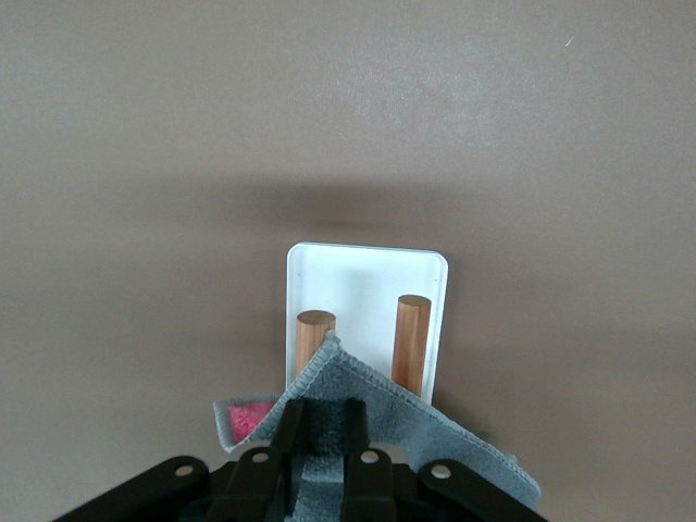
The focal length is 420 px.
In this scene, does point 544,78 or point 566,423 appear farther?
point 566,423

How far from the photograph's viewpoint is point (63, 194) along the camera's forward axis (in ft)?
0.919

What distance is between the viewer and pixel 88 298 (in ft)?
0.984

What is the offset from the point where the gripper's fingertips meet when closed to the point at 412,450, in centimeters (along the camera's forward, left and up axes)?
(1.5, -3.7, -1.7)

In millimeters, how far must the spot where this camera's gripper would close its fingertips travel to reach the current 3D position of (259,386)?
160

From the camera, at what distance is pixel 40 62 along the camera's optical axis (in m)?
0.259

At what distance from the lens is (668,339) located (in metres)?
0.285

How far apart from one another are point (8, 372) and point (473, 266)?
356 mm

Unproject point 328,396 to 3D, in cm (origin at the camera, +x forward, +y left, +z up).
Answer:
(15.2, 0.8, -4.7)

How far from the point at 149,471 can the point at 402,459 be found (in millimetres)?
106

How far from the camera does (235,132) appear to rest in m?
0.264

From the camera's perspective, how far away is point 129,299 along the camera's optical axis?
0.978 ft

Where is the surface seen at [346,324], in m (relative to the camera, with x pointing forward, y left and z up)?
(0.293, 0.004, -0.041)

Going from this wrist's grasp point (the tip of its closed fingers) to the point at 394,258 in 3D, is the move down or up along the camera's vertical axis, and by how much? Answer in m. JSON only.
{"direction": "up", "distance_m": 0.067}

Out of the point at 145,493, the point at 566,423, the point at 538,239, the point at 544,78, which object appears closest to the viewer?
the point at 145,493

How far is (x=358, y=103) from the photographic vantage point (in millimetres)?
255

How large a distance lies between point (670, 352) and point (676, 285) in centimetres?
4.9

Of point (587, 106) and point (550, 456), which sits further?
point (550, 456)

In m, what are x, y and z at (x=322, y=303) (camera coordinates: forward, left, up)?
(0.290, 0.020, -0.026)

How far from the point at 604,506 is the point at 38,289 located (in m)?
0.454

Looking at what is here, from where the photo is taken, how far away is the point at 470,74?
24.8cm

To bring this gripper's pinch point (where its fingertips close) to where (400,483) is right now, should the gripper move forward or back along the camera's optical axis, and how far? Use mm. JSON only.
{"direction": "back", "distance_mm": 51}

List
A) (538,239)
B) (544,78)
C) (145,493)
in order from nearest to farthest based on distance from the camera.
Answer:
(145,493) → (544,78) → (538,239)

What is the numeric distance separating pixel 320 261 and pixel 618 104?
20.4cm

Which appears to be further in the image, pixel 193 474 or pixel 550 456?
pixel 550 456

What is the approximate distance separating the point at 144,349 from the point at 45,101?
0.176 m

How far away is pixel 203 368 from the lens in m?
0.310
